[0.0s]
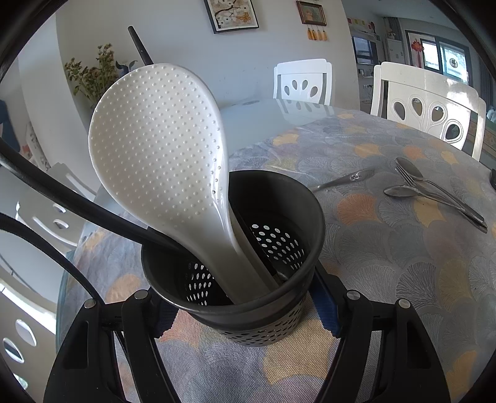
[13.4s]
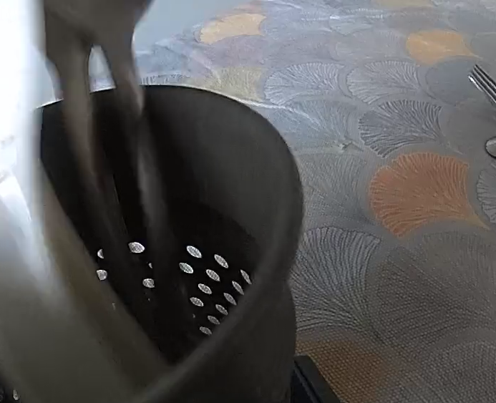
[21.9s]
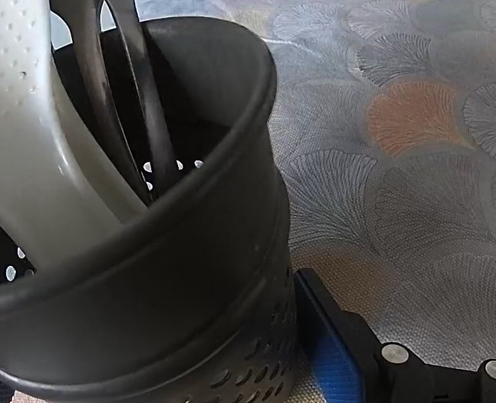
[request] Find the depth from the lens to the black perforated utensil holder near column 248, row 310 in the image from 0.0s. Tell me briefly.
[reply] Roughly 55mm.
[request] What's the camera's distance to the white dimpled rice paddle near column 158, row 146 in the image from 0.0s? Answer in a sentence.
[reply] I'd estimate 76mm.
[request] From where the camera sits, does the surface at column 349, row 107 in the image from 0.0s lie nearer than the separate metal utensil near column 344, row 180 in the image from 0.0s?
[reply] no
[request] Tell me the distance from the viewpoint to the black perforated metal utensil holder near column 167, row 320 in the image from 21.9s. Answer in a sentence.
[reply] The black perforated metal utensil holder near column 167, row 320 in the image from 21.9s sits about 49mm away.
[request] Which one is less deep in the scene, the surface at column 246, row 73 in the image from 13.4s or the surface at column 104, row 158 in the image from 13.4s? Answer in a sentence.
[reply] The surface at column 104, row 158 in the image from 13.4s is closer to the camera.
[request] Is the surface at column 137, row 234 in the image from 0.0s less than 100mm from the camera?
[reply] yes
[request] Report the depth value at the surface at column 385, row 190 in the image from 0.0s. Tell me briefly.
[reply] Depth: 181mm.
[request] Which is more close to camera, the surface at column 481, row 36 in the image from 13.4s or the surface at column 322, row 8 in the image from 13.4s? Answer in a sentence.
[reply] The surface at column 481, row 36 in the image from 13.4s is in front.
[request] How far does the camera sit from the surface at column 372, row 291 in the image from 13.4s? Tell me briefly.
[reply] Approximately 141mm.
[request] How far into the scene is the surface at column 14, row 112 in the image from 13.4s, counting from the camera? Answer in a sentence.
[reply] The depth is 61mm.
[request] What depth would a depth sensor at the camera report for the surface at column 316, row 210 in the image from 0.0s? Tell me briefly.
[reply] 77mm or so.
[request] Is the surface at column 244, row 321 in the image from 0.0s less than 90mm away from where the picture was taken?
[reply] yes
